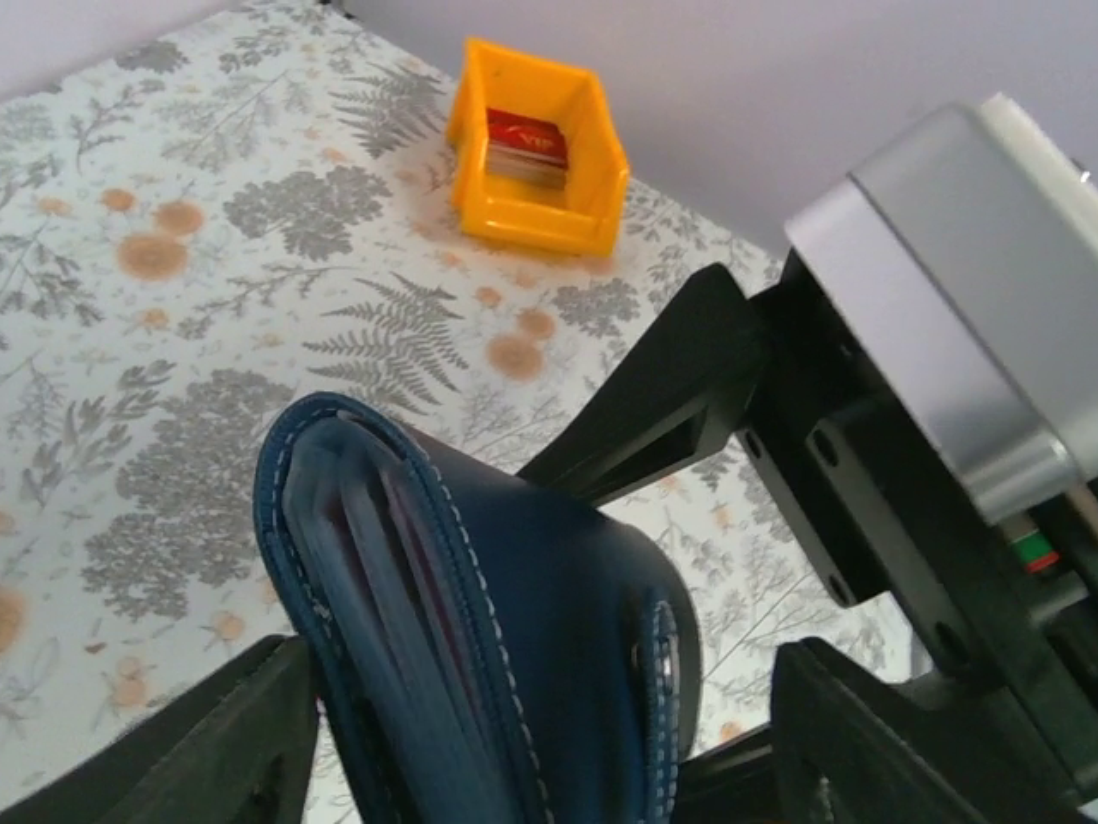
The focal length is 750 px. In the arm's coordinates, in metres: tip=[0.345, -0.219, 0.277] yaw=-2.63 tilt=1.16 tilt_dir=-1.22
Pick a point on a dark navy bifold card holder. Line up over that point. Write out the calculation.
Dark navy bifold card holder: at (491, 613)
Spot straight below the gripper: (547, 678)
Offset right in the image ≈ -0.010 m
Offset up in the image ≈ 0.005 m
Image right, in the arm's axes = (cos(yaw), sin(yaw)) = (cos(-2.63), sin(-2.63)) = (-0.872, -0.490)
Image up, in the arm's axes = (-sin(yaw), cos(yaw)) = (0.490, -0.872)
Move = offset right × image right + offset up × image up = -0.010 × (-0.872, -0.490) + 0.005 × (0.490, -0.872) = (0.011, 0.001) m
Goal = tip + move = (0.345, -0.219) + (0.011, 0.001) = (0.356, -0.218) m
Distance to move = √(0.011² + 0.001²) = 0.011 m
Already lined up (within 0.02 m)? 0.011 < 0.02, so yes
